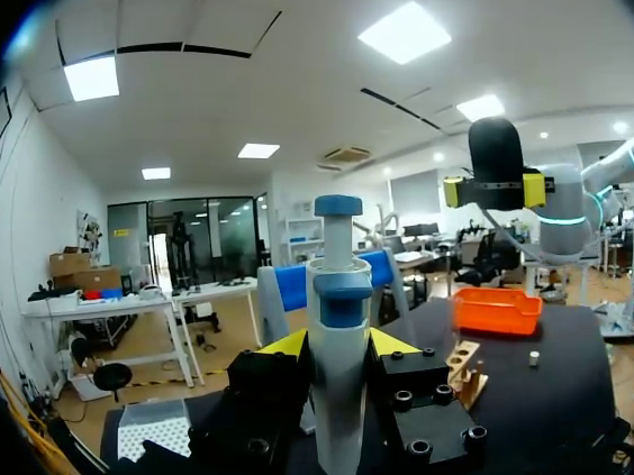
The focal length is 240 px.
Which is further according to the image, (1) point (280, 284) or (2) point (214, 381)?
(2) point (214, 381)

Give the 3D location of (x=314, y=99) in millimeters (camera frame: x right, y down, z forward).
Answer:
(-60, -1591, 2423)

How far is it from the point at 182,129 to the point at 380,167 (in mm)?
4105

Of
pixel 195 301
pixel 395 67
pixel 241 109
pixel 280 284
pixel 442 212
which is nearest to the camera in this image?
pixel 280 284

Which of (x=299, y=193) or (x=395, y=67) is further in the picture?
(x=299, y=193)

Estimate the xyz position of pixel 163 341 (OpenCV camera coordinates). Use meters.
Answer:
(-1.924, 1.262, 2.297)

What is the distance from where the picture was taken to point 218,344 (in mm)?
2326

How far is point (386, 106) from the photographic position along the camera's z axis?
2608mm

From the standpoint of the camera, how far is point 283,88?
2.142 meters

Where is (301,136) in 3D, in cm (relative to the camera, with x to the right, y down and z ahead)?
(-25.4, -156.5, 346.9)

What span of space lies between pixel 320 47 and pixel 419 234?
512.1cm

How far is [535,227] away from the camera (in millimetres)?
3304

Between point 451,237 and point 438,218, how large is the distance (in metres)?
0.576

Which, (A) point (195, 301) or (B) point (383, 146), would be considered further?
(B) point (383, 146)

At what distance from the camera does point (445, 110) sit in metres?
2.578

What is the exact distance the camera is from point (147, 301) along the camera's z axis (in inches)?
53.60

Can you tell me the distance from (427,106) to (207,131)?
2.974 meters

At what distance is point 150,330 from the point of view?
8.572ft

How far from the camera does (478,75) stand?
1.667 meters

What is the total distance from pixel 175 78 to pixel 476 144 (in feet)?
8.013

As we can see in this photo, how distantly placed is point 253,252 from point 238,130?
3739 mm

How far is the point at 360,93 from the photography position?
2.335 m

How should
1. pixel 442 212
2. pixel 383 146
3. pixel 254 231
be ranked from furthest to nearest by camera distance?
1. pixel 254 231
2. pixel 442 212
3. pixel 383 146
